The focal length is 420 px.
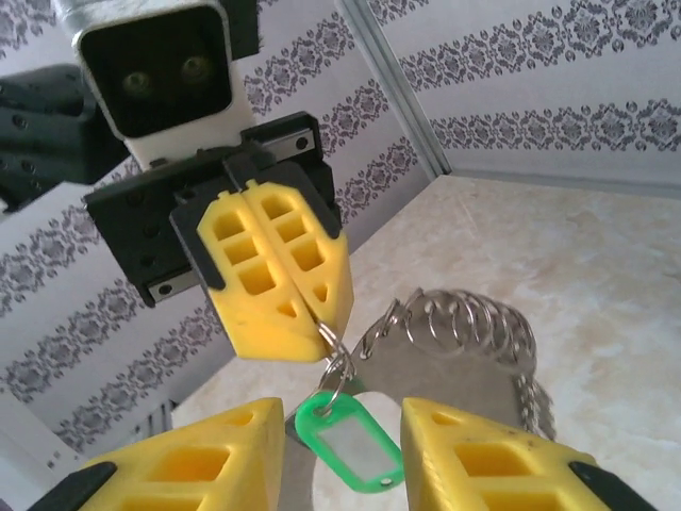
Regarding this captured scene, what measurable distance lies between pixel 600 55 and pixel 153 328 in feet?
2.605

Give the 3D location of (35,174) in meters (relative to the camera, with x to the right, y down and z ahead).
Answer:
(-0.161, -0.045, 0.219)

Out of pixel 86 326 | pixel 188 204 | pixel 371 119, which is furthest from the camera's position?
pixel 371 119

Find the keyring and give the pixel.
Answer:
(347, 441)

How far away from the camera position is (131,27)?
0.112m

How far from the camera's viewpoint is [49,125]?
0.208m

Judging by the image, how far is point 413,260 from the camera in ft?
2.298

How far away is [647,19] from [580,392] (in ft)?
1.269

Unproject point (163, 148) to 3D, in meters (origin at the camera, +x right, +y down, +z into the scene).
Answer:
(-0.069, -0.043, 0.161)

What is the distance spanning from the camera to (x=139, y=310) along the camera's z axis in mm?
742

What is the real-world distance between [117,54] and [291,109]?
2.270 ft

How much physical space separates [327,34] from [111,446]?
86.4 cm

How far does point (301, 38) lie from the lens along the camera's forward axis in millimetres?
747

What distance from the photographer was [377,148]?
865 millimetres

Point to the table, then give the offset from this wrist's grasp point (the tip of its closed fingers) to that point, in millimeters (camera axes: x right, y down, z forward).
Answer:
(607, 266), offset (302, -28, 379)

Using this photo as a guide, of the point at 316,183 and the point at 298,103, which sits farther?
the point at 298,103

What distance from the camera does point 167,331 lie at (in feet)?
2.535

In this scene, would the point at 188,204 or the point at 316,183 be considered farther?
the point at 316,183

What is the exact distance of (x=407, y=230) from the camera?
786 millimetres
